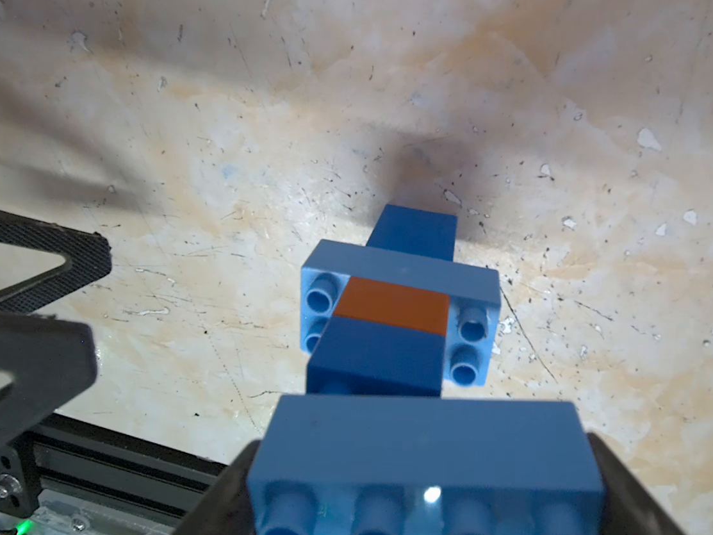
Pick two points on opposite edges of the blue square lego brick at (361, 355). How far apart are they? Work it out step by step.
Physical size ≈ 3.2 cm
Opposite edges: (313, 354), (443, 358)
Size in the image = √((443 − 313)² + (358 − 354)²) = 130 px
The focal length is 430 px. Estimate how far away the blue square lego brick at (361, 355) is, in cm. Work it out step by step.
Depth = focal length × physical size ÷ size in the image = 430 × 3.2 ÷ 130 = 10.6 cm
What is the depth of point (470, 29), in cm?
15.8
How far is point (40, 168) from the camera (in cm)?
20.4
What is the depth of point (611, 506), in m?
0.074
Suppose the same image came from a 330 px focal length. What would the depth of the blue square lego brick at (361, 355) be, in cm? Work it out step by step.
Depth = focal length × physical size ÷ size in the image = 330 × 3.2 ÷ 130 = 8.1 cm
